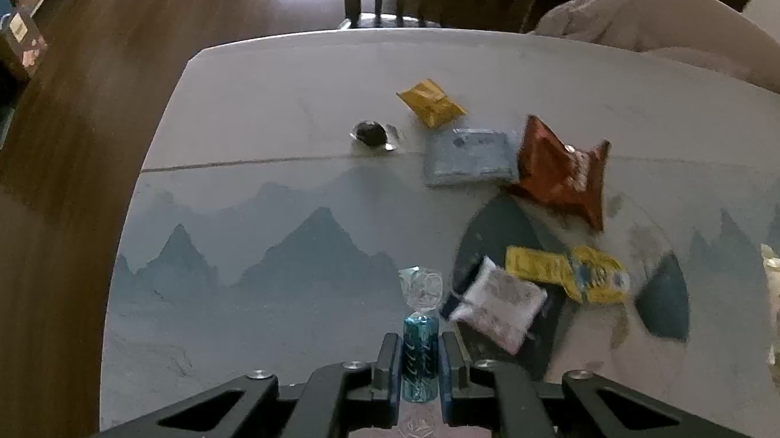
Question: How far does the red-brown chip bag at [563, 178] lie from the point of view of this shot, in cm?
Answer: around 36.9cm

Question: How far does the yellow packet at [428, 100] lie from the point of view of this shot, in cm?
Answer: around 40.6cm

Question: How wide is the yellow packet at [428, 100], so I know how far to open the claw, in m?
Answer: around 0.049m

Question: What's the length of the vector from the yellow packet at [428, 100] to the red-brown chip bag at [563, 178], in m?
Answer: around 0.149m

